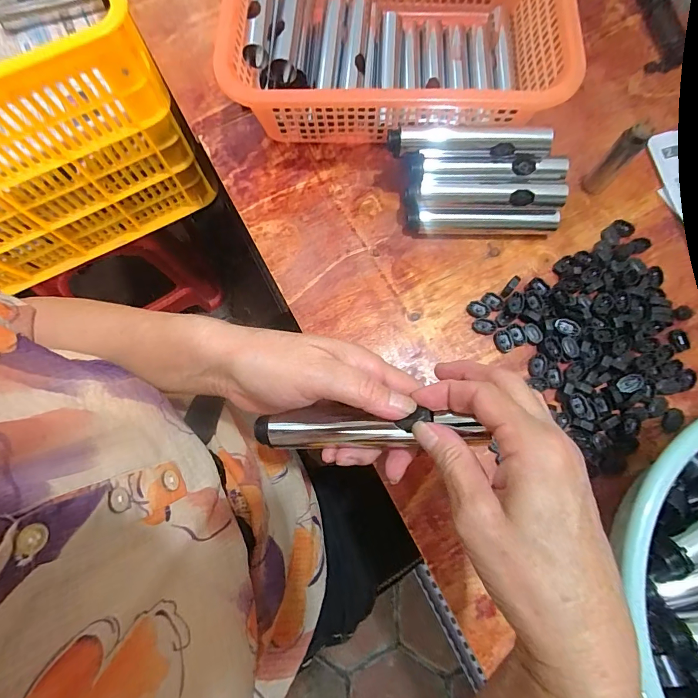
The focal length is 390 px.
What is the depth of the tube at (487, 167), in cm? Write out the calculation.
Edge pixels: (405, 166), (568, 168)
Physical span ≈ 15.9 cm
Apparent span = √((568 - 405)² + (168 - 166)²) = 163 px
Depth = focal length × physical span / apparent span = 390 × 15.9 / 163 = 38.0 cm
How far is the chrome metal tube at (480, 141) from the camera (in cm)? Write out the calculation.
Edge pixels: (387, 141), (552, 141)
Physical span ≈ 15.7 cm
Apparent span = 552 - 387 = 165 px
Depth = focal length × physical span / apparent span = 390 × 15.7 / 165 = 37.1 cm
